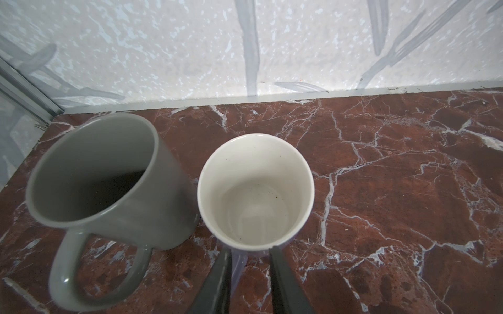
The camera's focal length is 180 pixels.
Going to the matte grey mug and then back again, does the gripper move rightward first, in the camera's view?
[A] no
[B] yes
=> [A]
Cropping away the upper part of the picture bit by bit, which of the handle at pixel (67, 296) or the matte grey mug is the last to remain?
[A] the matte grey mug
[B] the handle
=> [B]
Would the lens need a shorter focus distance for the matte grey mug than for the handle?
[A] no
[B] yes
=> [A]
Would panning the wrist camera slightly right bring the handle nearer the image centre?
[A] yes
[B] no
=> [B]
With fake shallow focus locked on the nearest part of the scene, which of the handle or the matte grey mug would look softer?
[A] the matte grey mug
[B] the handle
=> [A]
